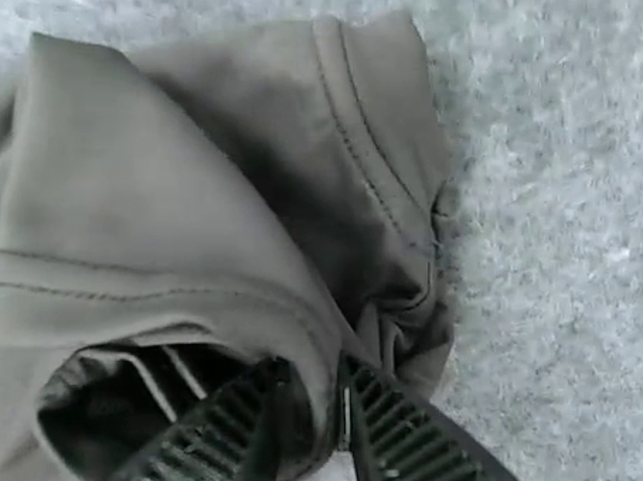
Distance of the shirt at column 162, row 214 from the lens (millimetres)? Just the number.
144
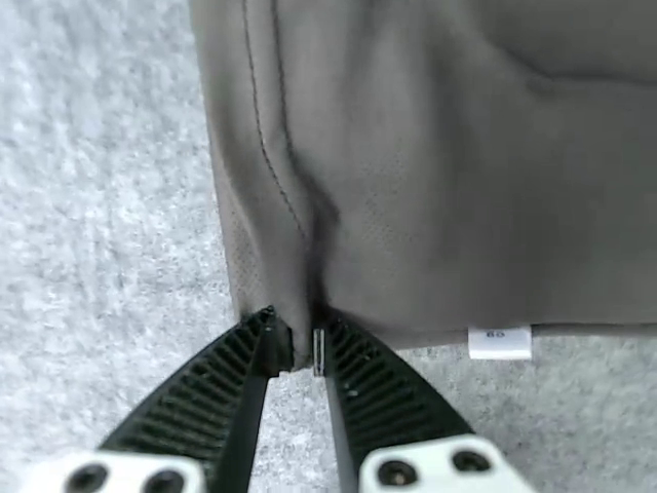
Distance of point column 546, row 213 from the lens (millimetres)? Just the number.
126
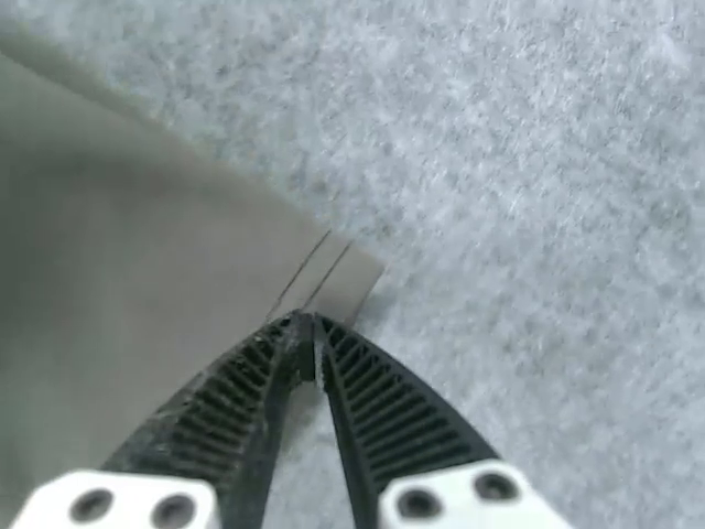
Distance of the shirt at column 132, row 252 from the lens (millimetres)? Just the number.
154
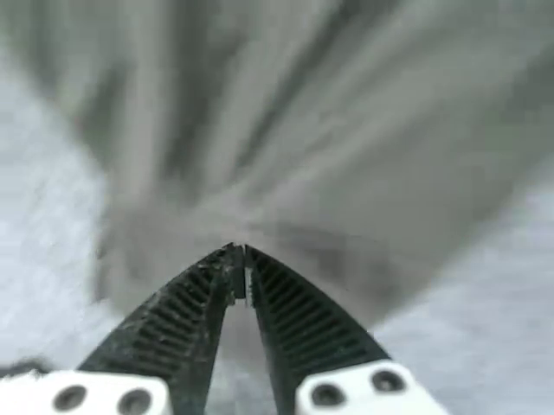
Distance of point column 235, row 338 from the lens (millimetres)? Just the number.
189
